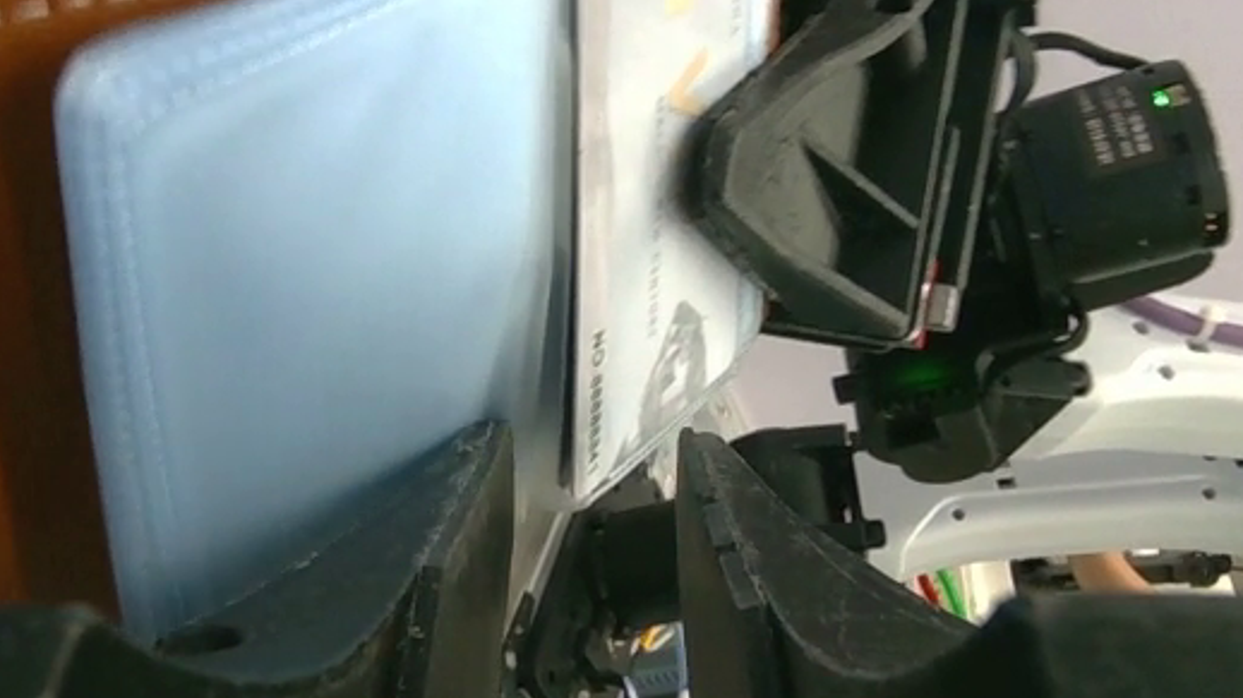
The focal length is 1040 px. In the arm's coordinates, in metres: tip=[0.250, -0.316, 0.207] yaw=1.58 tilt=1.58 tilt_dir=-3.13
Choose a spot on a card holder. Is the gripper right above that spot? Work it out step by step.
Card holder: pixel (313, 133)
Spot straight below the gripper: (585, 441)
Gap right in the image: about -0.068 m
Gap up in the image: about -0.010 m, after correcting for the viewing angle (in raw pixels, the point is above the landing spot)
Image right, in the arm's axes = (cos(yaw), sin(yaw)) = (cos(1.58), sin(1.58)) = (-0.009, 1.000)
Image up, in the arm's axes = (-sin(yaw), cos(yaw)) = (-1.000, -0.009)
Move = gap right * image right + gap up * image up = -0.068 * (-0.009, 1.000) + (-0.010) * (-1.000, -0.009) = (0.011, -0.068) m
Goal = tip + move = (0.250, -0.316) + (0.011, -0.068) = (0.261, -0.384) m
Distance to move = sqrt(0.011^2 + (-0.068)^2) = 0.069 m
Lined up (within 0.02 m)? 0.069 >= 0.02, so no
